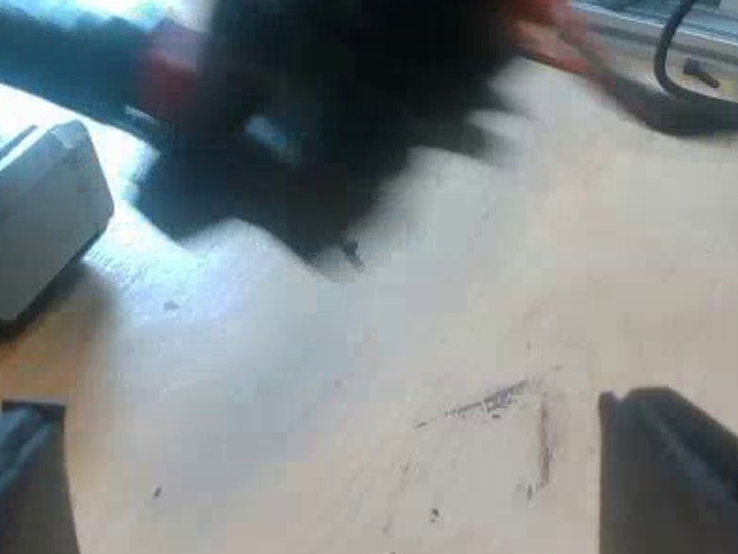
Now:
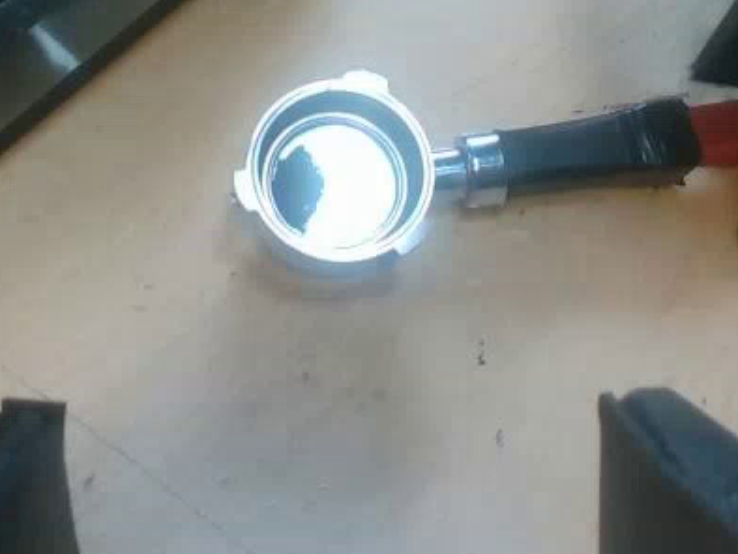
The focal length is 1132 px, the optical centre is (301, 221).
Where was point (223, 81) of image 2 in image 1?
hidden
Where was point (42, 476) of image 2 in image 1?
on the gripper
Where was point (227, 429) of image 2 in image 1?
out of view
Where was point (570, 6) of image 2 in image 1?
[378, 316]
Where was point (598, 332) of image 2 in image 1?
out of view
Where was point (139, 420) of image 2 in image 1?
out of view
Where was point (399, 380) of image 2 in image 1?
out of view
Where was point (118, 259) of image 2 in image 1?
out of view
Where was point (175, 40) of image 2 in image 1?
out of view
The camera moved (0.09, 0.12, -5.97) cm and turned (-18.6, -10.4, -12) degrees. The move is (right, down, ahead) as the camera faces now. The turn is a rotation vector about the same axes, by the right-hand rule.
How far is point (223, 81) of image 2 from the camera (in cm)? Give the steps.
In image 1: hidden, so can't triangulate
Depth by eye ≈ 42.1 cm
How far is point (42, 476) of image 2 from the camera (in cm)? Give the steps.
In image 1: it moves with the camera, so can't triangulate
Depth by eye ≈ 10.9 cm
